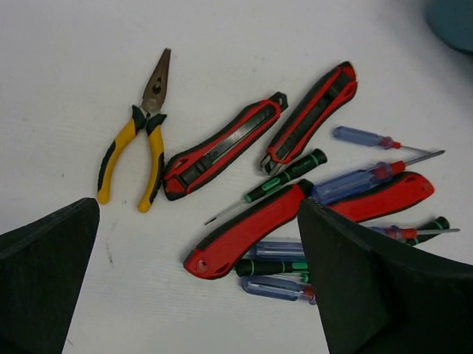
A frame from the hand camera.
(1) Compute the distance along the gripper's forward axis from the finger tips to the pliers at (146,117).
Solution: Roughly 157 millimeters.
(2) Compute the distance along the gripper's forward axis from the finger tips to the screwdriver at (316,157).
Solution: Roughly 148 millimeters.
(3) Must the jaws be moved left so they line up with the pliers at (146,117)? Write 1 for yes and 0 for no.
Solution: 1
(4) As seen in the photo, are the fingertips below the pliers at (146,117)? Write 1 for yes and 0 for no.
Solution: 1.
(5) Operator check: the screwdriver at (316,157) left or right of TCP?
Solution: I'd say right.
